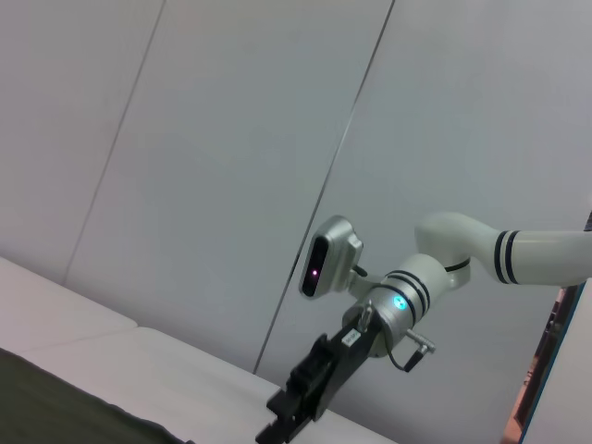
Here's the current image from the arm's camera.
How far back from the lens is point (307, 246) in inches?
34.6
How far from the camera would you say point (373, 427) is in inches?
33.3
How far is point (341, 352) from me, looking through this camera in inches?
20.8
